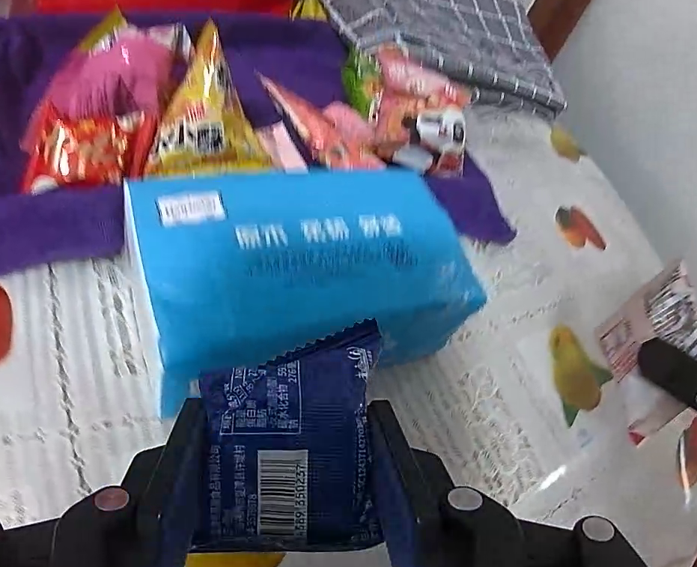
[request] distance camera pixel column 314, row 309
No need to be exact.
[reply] 0.17 m
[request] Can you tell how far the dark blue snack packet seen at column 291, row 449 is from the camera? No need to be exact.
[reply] 0.10 m
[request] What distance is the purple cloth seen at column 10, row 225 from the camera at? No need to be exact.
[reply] 0.17 m
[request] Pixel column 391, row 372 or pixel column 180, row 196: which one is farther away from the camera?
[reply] pixel column 391, row 372
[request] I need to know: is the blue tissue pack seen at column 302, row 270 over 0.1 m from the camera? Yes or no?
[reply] yes
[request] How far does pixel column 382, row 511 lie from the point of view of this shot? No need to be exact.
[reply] 0.09 m
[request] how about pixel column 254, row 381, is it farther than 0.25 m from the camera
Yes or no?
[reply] no
